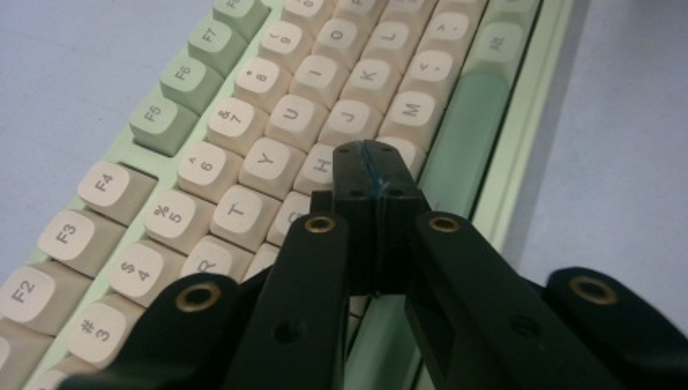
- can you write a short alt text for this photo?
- a black robot gripper reaches over a cream and green keyboard on a pale surface.
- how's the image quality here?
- a bit soft and grainy, with dull lighting
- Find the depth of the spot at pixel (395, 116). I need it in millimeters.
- About 116 mm
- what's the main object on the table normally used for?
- typing on a computer
